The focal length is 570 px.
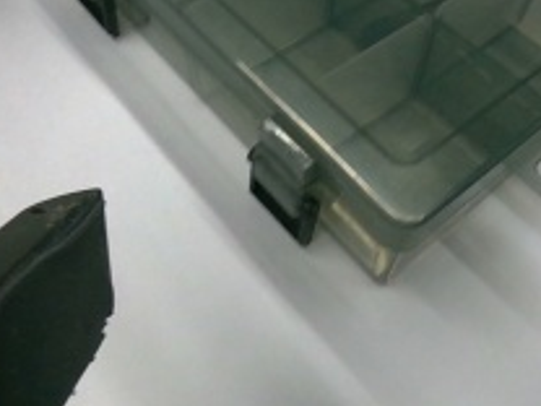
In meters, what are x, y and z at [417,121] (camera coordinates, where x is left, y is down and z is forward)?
(-0.054, -0.030, 0.203)

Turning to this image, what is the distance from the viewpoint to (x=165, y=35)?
199 millimetres

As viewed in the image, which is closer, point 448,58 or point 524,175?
point 524,175

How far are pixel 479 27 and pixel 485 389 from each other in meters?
0.130

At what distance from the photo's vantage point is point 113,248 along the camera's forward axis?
18.4 cm

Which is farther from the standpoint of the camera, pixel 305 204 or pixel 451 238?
pixel 451 238

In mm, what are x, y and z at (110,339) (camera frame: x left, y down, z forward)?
(46, 40, 170)

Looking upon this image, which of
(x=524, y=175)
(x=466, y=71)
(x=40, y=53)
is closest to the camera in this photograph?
(x=524, y=175)

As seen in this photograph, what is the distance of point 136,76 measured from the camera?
21.9cm

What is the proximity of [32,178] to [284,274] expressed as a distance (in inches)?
3.66

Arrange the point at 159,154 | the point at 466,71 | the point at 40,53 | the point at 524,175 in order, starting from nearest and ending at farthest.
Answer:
the point at 524,175 < the point at 466,71 < the point at 159,154 < the point at 40,53

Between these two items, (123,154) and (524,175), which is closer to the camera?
(524,175)

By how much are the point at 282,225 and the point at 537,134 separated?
8.0 centimetres

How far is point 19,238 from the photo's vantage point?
80mm

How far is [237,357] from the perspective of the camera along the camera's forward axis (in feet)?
0.545

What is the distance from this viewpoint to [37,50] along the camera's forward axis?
226mm

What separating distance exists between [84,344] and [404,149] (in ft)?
0.304

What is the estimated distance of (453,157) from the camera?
14.5 centimetres

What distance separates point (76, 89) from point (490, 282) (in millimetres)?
163

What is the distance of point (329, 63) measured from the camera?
0.718ft

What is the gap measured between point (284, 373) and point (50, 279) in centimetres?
10.0

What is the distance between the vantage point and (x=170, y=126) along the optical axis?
0.679 ft

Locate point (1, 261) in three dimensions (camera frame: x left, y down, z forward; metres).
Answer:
(0.034, 0.007, 0.073)
